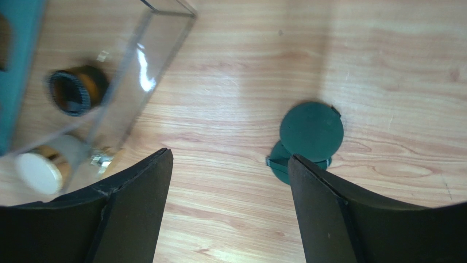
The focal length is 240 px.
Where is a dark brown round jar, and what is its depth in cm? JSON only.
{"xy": [76, 90], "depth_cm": 22.3}
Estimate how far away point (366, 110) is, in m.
0.194
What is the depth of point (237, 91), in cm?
21.7
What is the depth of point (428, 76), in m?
0.174
